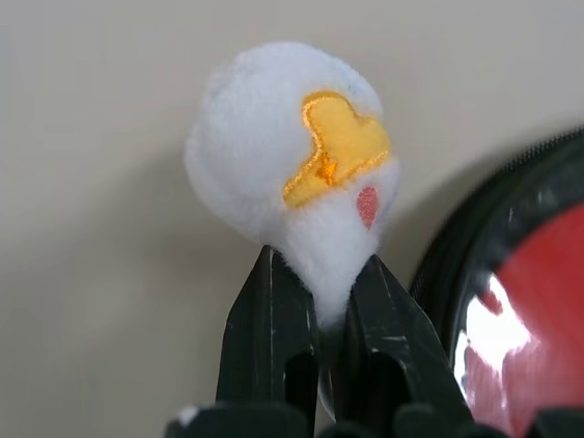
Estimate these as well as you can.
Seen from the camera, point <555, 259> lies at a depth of 132 millimeters.
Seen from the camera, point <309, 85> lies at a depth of 82 millimeters.
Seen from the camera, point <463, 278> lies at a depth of 127 millimeters.
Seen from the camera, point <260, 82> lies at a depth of 80 millimeters.
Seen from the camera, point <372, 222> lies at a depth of 79 millimeters.
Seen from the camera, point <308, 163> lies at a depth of 78 millimeters.
